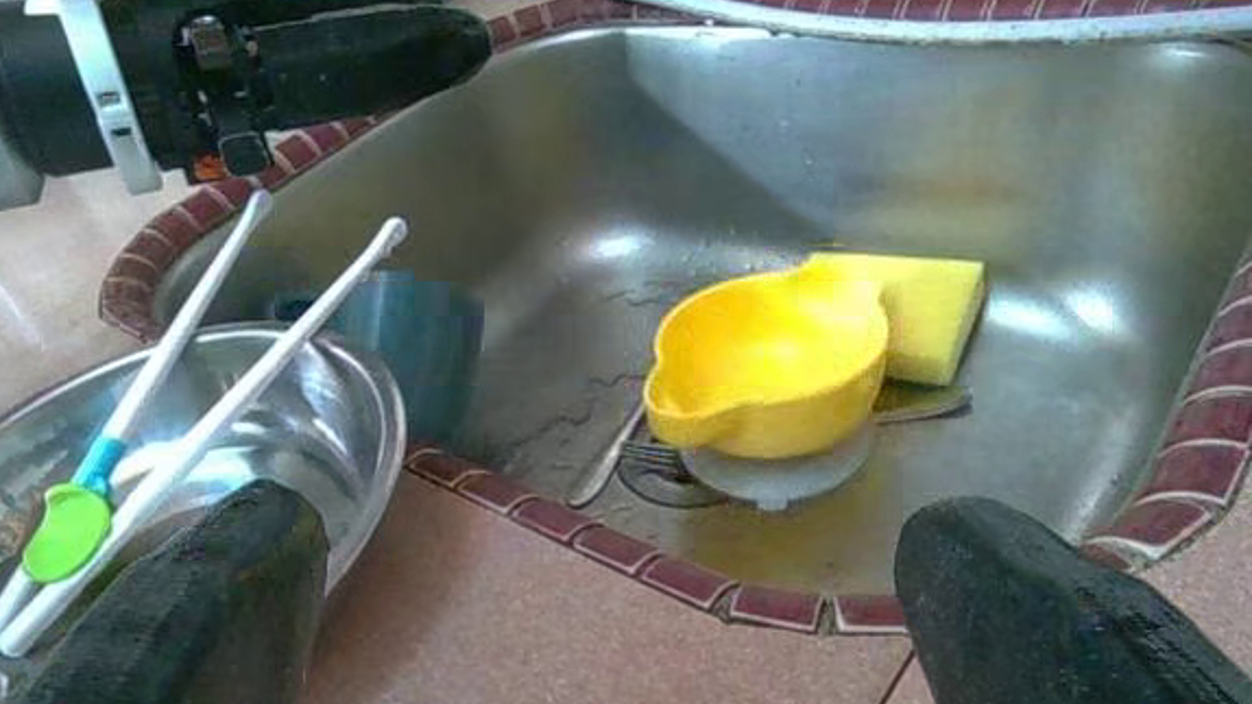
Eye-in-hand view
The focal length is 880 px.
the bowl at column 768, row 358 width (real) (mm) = 106
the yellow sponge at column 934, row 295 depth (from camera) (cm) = 44
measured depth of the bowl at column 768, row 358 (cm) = 42
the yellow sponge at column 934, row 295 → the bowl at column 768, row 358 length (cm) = 10
